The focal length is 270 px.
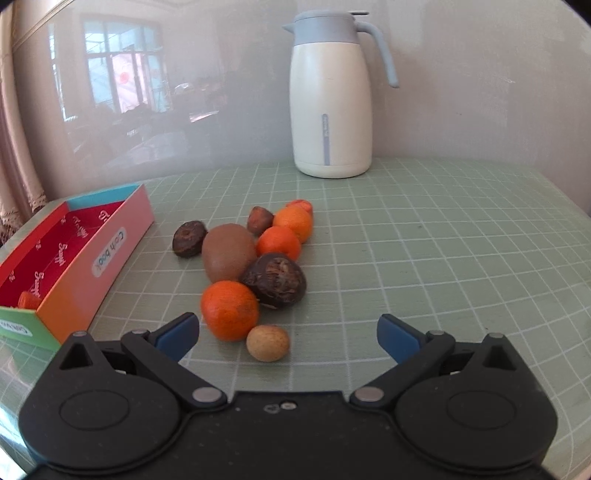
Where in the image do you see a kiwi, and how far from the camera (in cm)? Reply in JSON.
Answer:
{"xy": [229, 253], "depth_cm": 21.3}

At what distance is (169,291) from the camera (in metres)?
0.238

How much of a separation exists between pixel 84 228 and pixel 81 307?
0.237 meters

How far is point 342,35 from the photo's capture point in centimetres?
29.2

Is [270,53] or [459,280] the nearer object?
[459,280]

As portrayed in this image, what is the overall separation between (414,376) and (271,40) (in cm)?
53.3

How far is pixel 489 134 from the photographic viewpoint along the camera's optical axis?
0.440 meters

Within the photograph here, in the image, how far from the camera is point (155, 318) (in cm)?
21.1

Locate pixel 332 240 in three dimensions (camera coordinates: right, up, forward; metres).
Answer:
(0.044, 0.011, 0.282)

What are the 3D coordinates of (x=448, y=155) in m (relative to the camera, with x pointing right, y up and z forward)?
(0.333, 0.200, 0.482)

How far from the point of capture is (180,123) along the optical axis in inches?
19.26

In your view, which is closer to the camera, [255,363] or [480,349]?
[480,349]

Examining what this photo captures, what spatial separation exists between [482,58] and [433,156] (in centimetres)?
25.9

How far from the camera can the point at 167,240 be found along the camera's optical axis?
0.311 meters

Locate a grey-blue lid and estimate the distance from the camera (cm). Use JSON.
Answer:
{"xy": [325, 29], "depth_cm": 28.7}

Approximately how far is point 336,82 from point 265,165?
8.22 inches

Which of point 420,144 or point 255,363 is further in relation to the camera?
point 420,144

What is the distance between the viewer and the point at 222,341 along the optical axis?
7.51 inches

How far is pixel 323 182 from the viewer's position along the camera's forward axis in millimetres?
401
